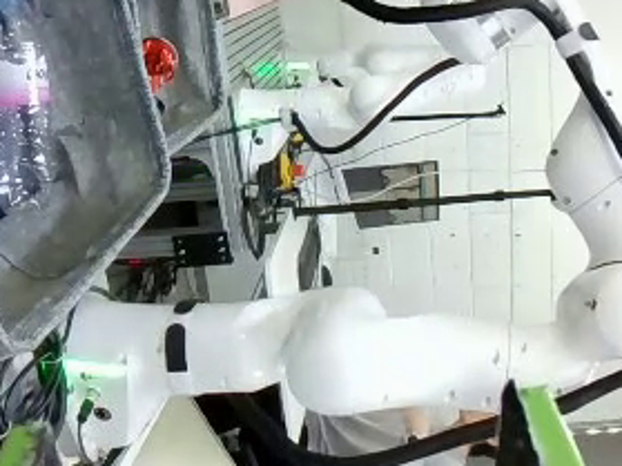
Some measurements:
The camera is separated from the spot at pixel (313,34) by 336 cm.
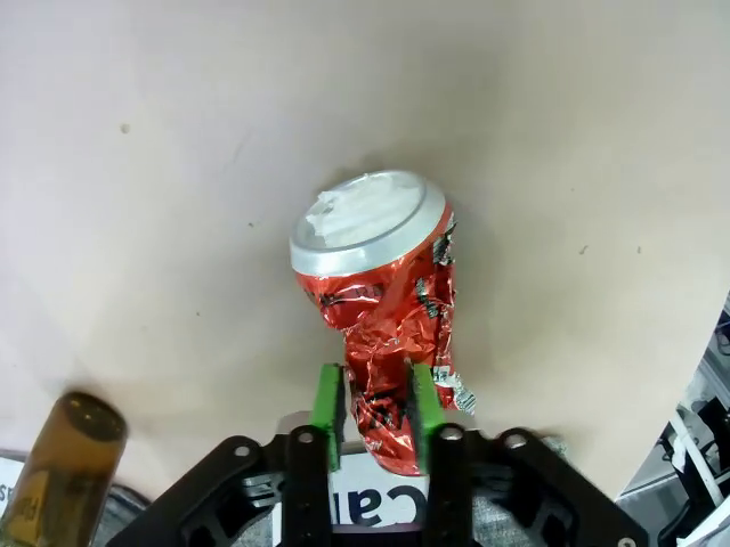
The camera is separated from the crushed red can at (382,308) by 13 cm.
